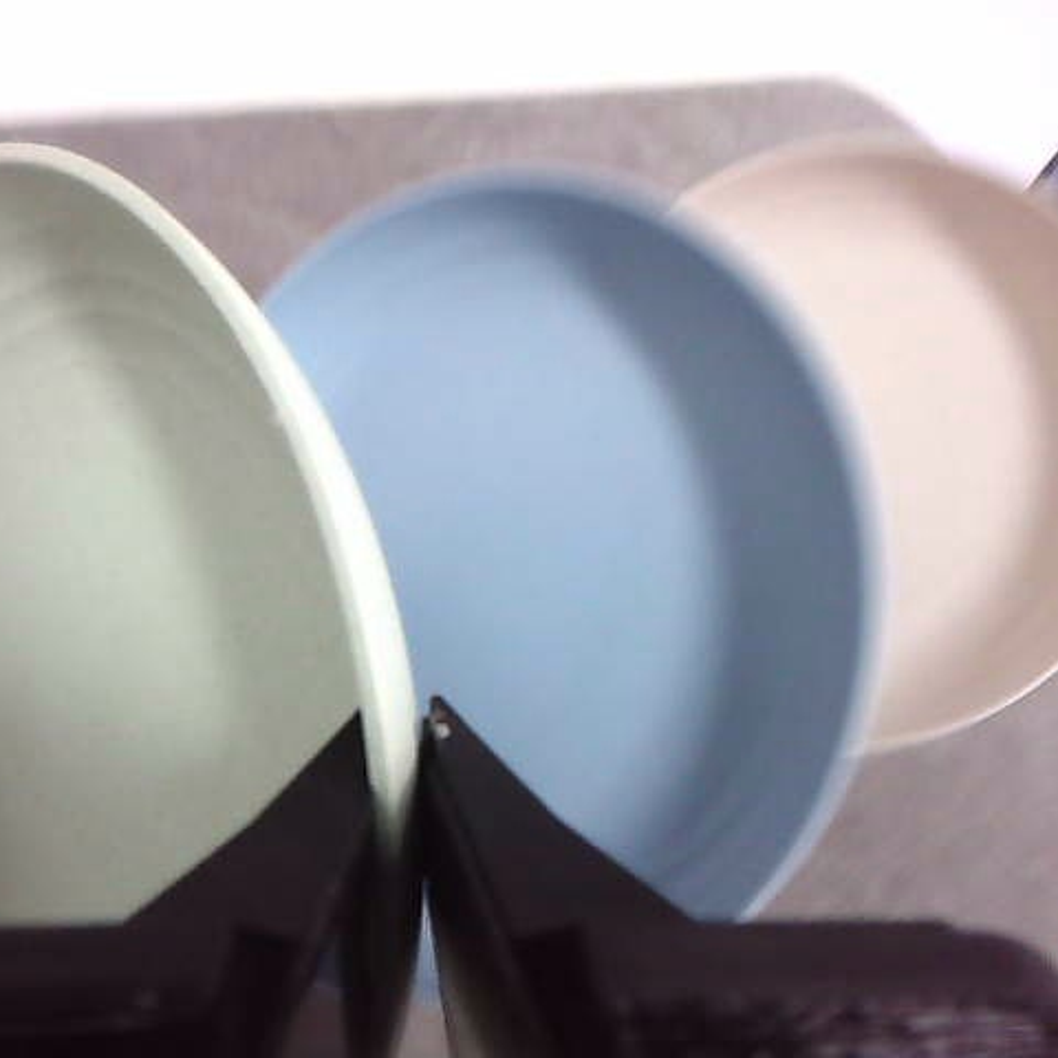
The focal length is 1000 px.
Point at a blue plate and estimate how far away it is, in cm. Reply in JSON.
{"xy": [596, 435], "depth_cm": 24.7}
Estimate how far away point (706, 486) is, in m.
0.228
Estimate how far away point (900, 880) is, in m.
0.368
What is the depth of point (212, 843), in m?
0.162
